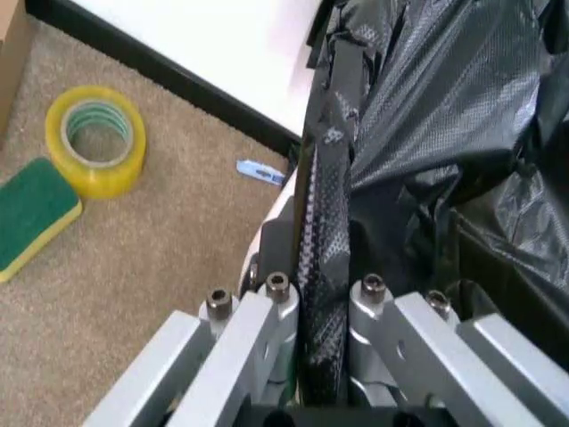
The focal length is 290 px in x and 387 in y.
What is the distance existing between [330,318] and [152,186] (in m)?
0.441

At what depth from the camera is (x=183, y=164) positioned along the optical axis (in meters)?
0.499

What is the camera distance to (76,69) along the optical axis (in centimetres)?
44.8

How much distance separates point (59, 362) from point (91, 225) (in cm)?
13.8

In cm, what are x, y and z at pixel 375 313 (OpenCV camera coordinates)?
(2.7, 2.2, 8.5)

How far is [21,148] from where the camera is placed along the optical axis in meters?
0.385

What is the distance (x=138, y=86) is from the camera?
489 millimetres

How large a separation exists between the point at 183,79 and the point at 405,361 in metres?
0.506

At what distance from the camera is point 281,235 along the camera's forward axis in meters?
0.112

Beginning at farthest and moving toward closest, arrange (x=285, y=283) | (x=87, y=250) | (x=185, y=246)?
(x=185, y=246) → (x=87, y=250) → (x=285, y=283)

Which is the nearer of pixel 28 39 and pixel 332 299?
pixel 332 299

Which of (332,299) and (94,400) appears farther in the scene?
(94,400)

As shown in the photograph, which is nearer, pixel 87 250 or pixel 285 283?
pixel 285 283

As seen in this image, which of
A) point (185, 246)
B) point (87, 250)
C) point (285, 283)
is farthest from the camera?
point (185, 246)

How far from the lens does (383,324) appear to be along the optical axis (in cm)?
8.2

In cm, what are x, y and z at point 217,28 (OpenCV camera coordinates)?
(-9.9, -20.4, 42.1)

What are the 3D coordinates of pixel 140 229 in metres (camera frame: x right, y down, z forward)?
(-0.219, 0.018, 0.436)

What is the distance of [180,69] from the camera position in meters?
0.477

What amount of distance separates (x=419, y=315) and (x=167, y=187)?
46.4 cm

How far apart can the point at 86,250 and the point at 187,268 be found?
0.136m

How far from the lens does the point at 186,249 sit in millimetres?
458

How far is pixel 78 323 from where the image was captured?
14.18 inches

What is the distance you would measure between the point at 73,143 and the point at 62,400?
0.852 feet
